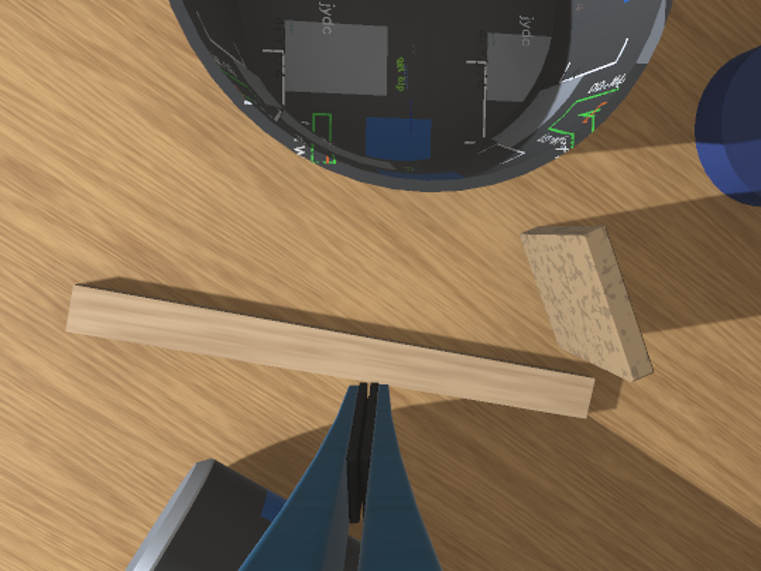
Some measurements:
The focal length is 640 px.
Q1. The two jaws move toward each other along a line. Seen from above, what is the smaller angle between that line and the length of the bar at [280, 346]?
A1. around 13 degrees

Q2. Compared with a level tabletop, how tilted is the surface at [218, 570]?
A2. around 35 degrees

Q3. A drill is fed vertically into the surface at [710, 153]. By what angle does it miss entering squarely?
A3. around 90 degrees

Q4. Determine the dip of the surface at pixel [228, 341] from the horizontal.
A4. around 0 degrees

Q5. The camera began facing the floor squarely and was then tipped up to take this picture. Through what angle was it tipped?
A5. around 8 degrees

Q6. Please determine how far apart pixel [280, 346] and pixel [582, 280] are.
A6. around 12.2 cm

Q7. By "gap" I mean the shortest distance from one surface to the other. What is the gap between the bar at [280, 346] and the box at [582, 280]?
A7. around 1.0 cm

